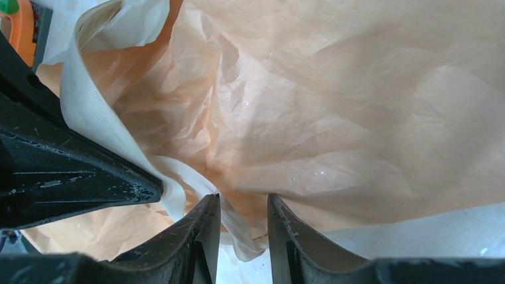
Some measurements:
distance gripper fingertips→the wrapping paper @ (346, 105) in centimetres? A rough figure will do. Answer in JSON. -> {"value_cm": 7}
